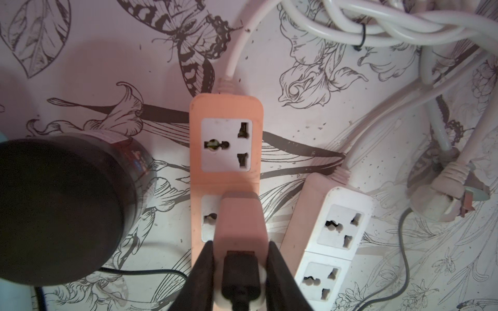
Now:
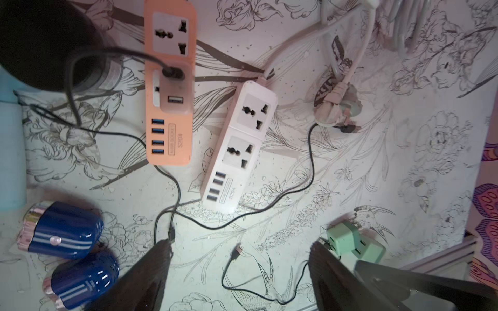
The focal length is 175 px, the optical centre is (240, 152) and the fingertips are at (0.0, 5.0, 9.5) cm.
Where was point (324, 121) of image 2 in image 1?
[434, 218]
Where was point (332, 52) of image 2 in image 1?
[440, 122]
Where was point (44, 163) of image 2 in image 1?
[57, 309]
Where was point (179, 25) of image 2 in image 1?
[238, 130]
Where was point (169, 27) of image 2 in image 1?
[224, 135]
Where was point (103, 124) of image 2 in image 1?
[130, 252]
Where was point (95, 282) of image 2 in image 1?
out of view
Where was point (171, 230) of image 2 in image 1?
out of view
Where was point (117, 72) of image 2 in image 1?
[150, 189]
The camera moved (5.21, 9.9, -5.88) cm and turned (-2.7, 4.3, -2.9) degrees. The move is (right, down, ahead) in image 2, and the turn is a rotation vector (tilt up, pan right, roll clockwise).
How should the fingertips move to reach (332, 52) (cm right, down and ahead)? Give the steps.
Same point in image 1: (440, 122)
Lens distortion: small
Without the rotation = (440, 122) rotated by (2.7, -4.3, 2.9) degrees = (415, 125)
Shift in x = 415 − 332 = 83 px
Pixels from centre = 415 − 240 = 175 px
Depth = (focal length × move right − pixels from centre × move ahead) ÷ shift = (175 × 5.21 − 175 × (-5.88)) ÷ 83 = (911.75 − (-1029)) ÷ 83 = 1940.75 ÷ 83 = 23.4 cm
Right of the camera ≈ 12.3 cm
Down from the camera ≈ -12.6 cm
Offset = (right, down, depth) − fingertips = (12.3, -12.6, 23.4) − (0.0, 5.0, 9.5) = (12.3, -17.6, 13.9) cm
Between the fingers? no
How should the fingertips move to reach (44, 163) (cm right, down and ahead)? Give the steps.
Same point in image 1: (57, 309)
Lens distortion: small
Without the rotation = (57, 309) rotated by (2.7, -4.3, 2.9) degrees = (27, 297)
Shift in y = 297 − 163 = 134 px
Pixels from centre = 297 − 152 = 145 px
Depth = (focal length × move down − pixels from centre × move ahead) ÷ shift = (175 × 9.9 − 145 × (-5.88)) ÷ 134 = (1732.5 − (-852.6)) ÷ 134 = 2585.1 ÷ 134 = 19.3 cm
Right of the camera ≈ -21.8 cm
Down from the camera ≈ 1.2 cm
Offset = (right, down, depth) − fingertips = (-21.8, 1.2, 19.3) − (0.0, 5.0, 9.5) = (-21.8, -3.8, 9.8) cm
Between the fingers? no
